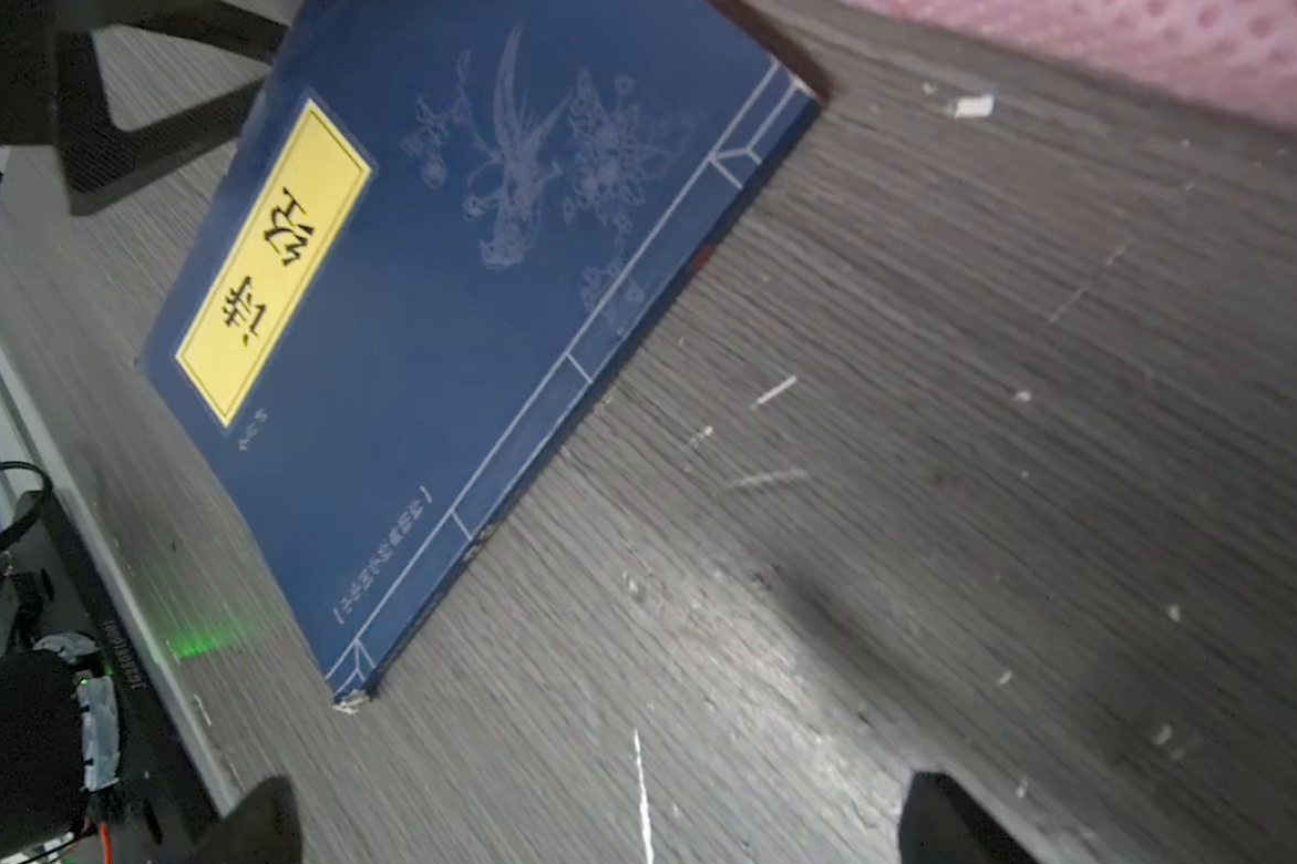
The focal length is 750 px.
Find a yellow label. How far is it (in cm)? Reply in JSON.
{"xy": [318, 175], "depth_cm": 20.6}
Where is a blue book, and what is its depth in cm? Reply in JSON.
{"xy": [517, 124], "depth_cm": 17.3}
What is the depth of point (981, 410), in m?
0.13
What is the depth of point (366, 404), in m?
0.20
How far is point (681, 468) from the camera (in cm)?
15.7
